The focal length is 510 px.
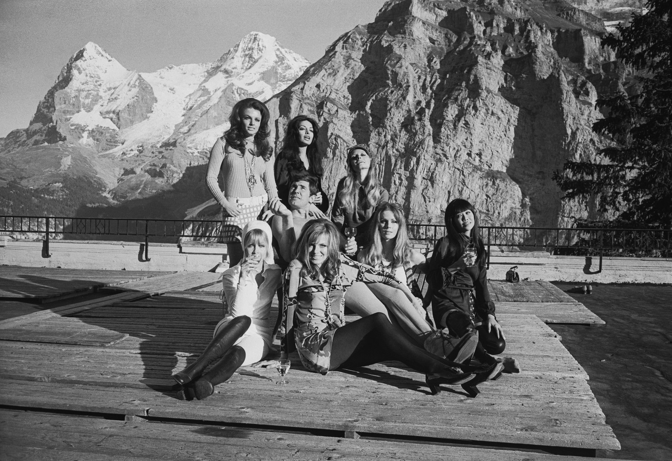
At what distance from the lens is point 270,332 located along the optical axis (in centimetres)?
373

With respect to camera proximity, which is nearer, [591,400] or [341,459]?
[341,459]

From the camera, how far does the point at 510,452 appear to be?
2465mm

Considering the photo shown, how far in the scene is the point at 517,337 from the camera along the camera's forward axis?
193 inches

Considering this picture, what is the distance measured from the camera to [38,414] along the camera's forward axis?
2854 mm

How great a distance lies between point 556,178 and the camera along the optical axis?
2136cm

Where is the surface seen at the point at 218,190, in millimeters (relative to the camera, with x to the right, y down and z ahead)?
(-1004, -338, 4371)

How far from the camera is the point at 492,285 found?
952 cm

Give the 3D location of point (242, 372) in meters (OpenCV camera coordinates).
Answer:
(-0.64, 0.98, 3.51)

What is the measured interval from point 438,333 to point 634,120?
1954 cm

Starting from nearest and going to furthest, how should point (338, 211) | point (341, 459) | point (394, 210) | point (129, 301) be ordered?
point (341, 459) → point (394, 210) → point (338, 211) → point (129, 301)

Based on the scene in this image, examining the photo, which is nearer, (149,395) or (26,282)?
(149,395)

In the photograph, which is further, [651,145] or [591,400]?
[651,145]

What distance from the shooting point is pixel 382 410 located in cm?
290

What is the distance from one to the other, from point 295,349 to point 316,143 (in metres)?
2.20

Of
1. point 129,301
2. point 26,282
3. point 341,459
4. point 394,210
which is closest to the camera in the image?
point 341,459

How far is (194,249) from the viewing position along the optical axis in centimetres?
1222

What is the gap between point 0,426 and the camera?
8.50 ft

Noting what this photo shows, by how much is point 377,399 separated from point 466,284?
122 cm

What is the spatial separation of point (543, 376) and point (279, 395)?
1877mm

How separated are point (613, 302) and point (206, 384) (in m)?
8.06

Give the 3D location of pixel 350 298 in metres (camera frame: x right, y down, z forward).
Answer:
(0.10, 0.49, 3.70)

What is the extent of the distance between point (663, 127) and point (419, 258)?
58.6 feet
